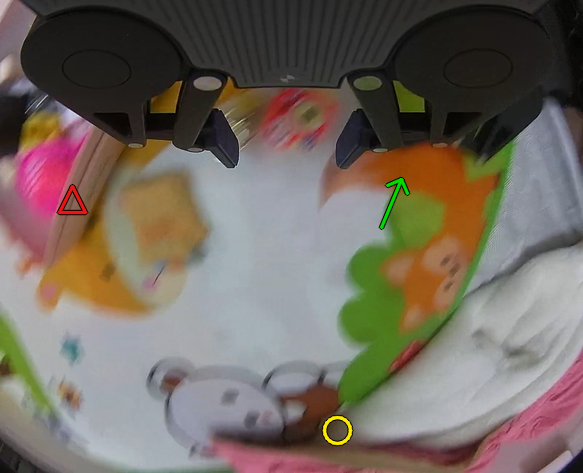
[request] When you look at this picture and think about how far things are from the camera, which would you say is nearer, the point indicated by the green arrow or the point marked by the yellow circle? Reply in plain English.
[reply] Checking the point indicated by the green arrow against the point marked by the yellow circle, the one with less depth is the point indicated by the green arrow.
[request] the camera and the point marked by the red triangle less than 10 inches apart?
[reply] yep
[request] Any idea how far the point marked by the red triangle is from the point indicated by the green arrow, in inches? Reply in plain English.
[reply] The distance separating the point marked by the red triangle and the point indicated by the green arrow is roughly 10.5 inches.
